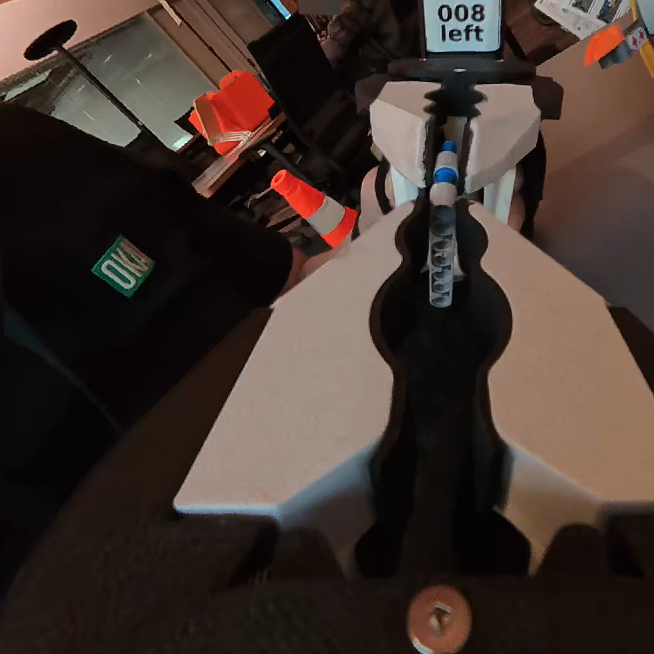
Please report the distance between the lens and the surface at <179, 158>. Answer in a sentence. In this image, the depth of the surface at <179, 158> is roughly 3475 mm.
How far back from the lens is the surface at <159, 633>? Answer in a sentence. In this image, the depth of the surface at <159, 633> is roughly 60 mm.
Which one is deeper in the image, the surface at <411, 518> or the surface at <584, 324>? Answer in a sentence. Comparing the surface at <411, 518> and the surface at <584, 324>, the more distant object is the surface at <411, 518>.
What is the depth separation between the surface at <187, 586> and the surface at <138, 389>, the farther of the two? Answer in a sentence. The front-to-back separation from the surface at <187, 586> back to the surface at <138, 389> is 262 mm.
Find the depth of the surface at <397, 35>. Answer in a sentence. From the lens, the surface at <397, 35> is about 3027 mm away.
